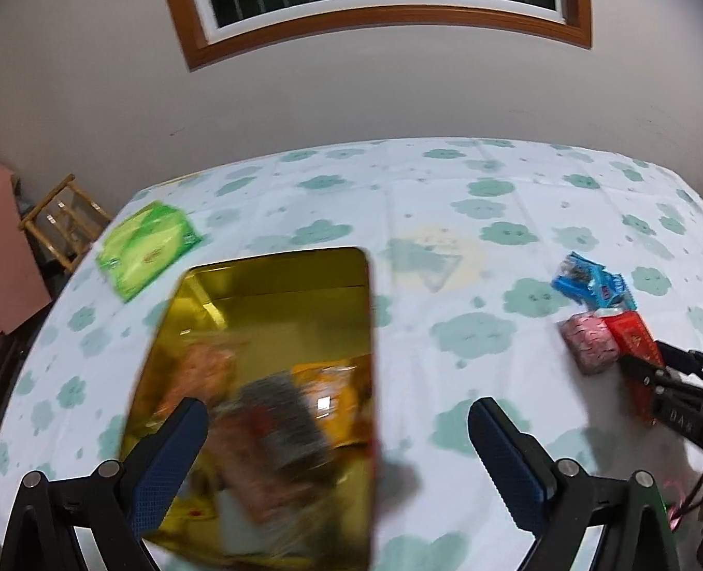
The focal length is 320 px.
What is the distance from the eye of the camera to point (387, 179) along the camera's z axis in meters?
0.422

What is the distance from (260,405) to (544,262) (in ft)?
0.951

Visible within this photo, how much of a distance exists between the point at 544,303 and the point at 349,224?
0.732 ft

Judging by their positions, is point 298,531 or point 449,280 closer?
point 298,531

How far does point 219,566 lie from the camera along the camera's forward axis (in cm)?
11.1

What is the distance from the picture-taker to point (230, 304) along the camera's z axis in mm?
295

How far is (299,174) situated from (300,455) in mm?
418

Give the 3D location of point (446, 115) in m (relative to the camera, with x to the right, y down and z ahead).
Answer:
(0.357, -0.637, 1.033)

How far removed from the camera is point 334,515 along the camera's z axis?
0.533 ft

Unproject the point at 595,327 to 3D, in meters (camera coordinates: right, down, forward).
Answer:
(0.195, 0.029, 0.198)

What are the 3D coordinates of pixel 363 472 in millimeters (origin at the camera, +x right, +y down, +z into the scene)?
(9, 120, 181)

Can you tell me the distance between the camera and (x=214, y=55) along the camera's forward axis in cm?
86.8

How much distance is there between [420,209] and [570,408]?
267mm

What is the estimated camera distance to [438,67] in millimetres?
905

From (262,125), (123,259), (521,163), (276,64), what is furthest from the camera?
(262,125)

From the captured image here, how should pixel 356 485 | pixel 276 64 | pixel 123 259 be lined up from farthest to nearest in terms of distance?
1. pixel 276 64
2. pixel 123 259
3. pixel 356 485

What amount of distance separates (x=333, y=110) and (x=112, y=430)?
1.153 m

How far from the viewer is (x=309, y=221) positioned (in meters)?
0.377

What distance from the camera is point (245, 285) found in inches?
11.36

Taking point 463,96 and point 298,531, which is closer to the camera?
point 298,531

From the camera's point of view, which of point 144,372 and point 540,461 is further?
point 144,372

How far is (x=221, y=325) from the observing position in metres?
0.282

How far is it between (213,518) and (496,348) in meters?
0.246
